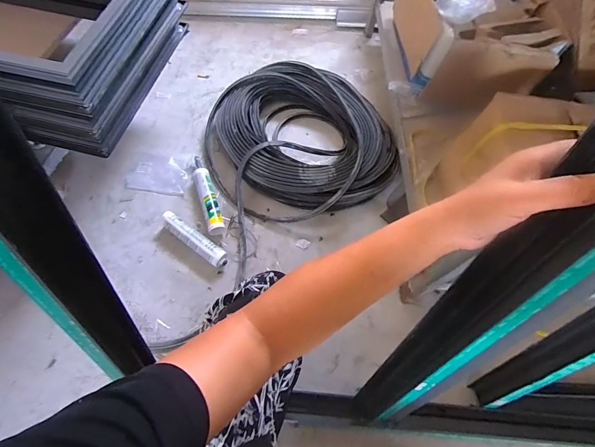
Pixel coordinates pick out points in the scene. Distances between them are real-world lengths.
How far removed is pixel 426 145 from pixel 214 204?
654mm

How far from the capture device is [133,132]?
45.11 inches

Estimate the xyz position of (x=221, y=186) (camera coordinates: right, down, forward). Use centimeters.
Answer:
(-24.4, -11.6, 105.1)

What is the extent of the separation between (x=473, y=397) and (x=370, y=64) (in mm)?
1202

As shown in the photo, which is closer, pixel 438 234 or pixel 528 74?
pixel 438 234

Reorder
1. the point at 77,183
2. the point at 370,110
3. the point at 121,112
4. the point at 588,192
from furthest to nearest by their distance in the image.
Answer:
1. the point at 370,110
2. the point at 77,183
3. the point at 121,112
4. the point at 588,192

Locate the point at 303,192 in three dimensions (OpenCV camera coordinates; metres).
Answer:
(0.012, -0.095, 1.022)

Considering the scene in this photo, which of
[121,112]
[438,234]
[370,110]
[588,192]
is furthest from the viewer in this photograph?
[370,110]

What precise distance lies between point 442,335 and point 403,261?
0.623 ft

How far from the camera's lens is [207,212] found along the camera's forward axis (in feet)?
3.198

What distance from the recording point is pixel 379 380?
635 millimetres

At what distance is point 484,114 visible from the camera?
82.1cm

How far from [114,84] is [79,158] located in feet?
1.331

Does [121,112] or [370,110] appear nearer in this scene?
[121,112]

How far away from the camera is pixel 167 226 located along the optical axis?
944 millimetres

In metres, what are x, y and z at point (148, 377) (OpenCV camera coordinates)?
(-0.118, 0.122, 0.257)

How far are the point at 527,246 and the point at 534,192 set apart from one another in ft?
0.228

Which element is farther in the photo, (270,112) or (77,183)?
(270,112)

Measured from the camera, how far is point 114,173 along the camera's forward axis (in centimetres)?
103.2

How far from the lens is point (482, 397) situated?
84.4 cm

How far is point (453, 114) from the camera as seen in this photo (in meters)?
1.062

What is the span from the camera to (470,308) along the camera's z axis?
1.302 ft

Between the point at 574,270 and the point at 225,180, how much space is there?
3.070ft
